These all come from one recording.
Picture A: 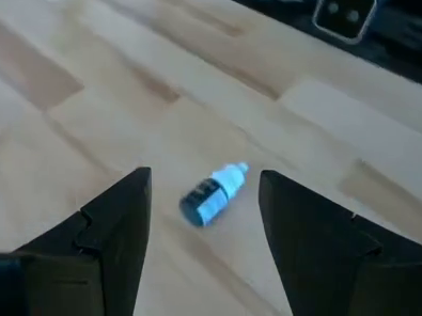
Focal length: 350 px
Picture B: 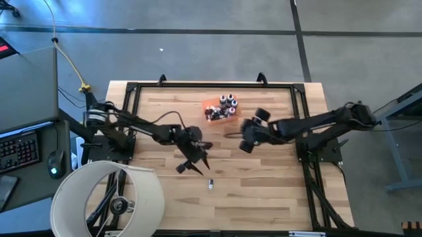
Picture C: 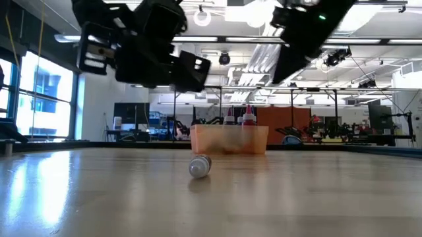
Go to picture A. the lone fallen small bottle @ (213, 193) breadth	2.1 centimetres
